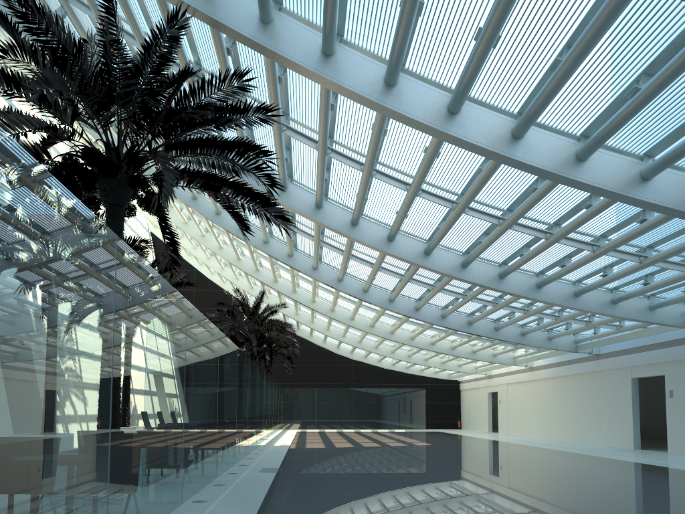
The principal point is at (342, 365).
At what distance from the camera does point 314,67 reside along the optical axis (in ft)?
26.3

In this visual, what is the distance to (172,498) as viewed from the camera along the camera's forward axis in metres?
6.96

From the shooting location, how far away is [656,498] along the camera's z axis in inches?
327

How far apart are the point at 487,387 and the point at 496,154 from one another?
2614 cm

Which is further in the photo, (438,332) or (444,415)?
(444,415)

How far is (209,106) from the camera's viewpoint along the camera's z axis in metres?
7.91

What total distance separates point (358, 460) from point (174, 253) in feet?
22.8

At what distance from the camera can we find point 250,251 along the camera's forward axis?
23.0 metres

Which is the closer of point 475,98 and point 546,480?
point 475,98

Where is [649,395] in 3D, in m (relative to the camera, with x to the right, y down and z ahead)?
(13.10, 1.26, 24.86)

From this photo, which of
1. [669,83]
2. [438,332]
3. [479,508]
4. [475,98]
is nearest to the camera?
[669,83]

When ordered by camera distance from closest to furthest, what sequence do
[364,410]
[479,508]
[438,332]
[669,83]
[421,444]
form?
1. [669,83]
2. [479,508]
3. [421,444]
4. [438,332]
5. [364,410]

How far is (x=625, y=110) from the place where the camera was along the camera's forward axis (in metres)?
6.90

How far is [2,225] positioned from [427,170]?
8.10 metres

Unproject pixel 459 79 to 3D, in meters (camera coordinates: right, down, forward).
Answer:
(1.50, -3.65, 7.44)

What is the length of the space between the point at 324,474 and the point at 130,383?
657cm

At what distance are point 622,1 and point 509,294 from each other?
9225 millimetres

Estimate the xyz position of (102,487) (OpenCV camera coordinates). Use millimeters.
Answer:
(-1873, 950, 4542)

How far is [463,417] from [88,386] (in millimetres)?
35815

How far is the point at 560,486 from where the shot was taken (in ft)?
31.5

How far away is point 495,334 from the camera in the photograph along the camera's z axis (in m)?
20.3

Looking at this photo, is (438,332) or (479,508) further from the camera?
(438,332)

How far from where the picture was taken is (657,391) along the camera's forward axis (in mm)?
24280
